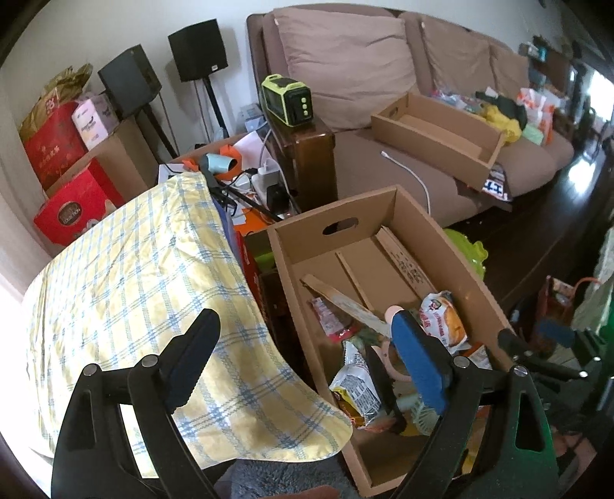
farther-by the point at <159, 113> vs the point at <250, 238>	24.6 centimetres
dist the point at <193, 65> to the point at <177, 125>	35.4 centimetres
estimated depth of the point at <213, 376>	14.7 centimetres
the point at <235, 360> z-depth	15.8 centimetres
lens-to-point at <193, 65> distance	57.6 centimetres
dist the point at <159, 113> to the point at <250, 238>	78.8 centimetres
